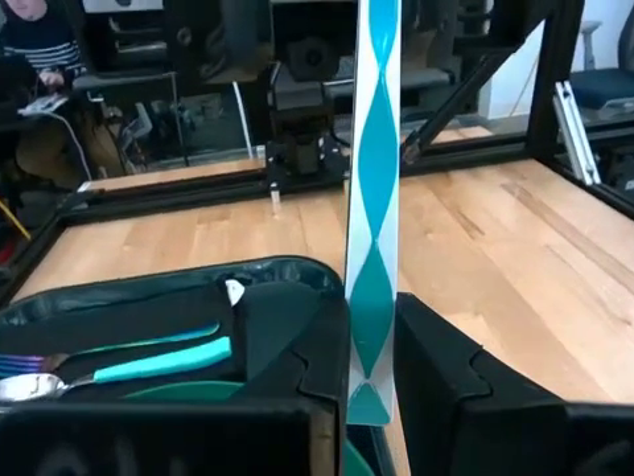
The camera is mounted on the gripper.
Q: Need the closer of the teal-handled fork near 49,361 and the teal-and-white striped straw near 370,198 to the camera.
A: The teal-and-white striped straw.
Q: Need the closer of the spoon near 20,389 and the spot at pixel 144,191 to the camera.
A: The spoon near 20,389.
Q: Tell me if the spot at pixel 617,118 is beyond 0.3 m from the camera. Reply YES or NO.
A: YES.
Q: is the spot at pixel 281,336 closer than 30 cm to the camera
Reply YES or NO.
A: NO.
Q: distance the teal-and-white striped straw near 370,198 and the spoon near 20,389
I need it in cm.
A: Somewhere around 37.3 cm.
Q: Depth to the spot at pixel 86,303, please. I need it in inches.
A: The camera is 17.1 in from the spot at pixel 86,303.
